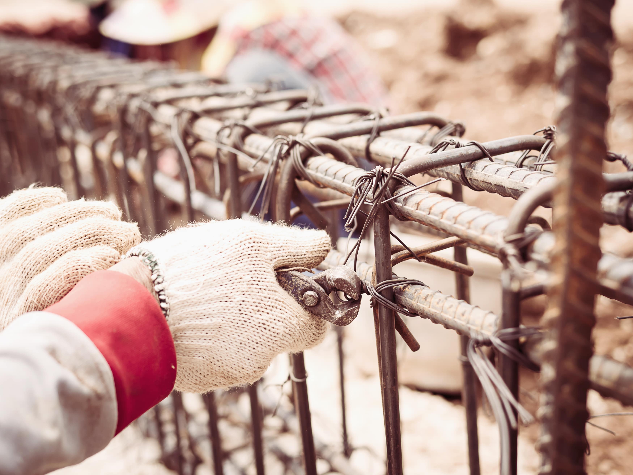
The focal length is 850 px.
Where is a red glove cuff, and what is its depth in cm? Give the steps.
Position in the image: (125, 337)
Opposite edges: (93, 273), (157, 402)
Span in pixels = √((157 − 93)² + (402 − 273)²) = 144 px
True span ≈ 8.6 cm
Depth = focal length × true span ÷ span in pixels = 850 × 8.6 ÷ 144 = 50.8 cm
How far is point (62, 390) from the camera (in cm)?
47.9
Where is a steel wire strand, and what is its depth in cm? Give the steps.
Position in the image: (376, 193)
Opposite edges: (345, 261), (409, 146)
Span in pixels = √((409 − 345)² + (261 − 146)²) = 132 px
True span ≈ 7.7 cm
Depth = focal length × true span ÷ span in pixels = 850 × 7.7 ÷ 132 = 49.6 cm
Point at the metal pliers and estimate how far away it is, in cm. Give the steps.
Position in the image: (321, 291)
Opposite edges: (277, 278), (359, 303)
Span in pixels = √((359 − 277)² + (303 − 278)²) = 86 px
True span ≈ 5.4 cm
Depth = focal length × true span ÷ span in pixels = 850 × 5.4 ÷ 86 = 53.4 cm
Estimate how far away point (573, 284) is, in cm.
39.7
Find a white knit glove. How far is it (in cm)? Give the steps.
Position in the image: (235, 299)
Opposite edges: (203, 392), (260, 223)
Span in pixels = √((260 − 203)² + (392 − 223)²) = 178 px
True span ≈ 11.3 cm
Depth = focal length × true span ÷ span in pixels = 850 × 11.3 ÷ 178 = 54.0 cm
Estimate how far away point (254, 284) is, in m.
0.536
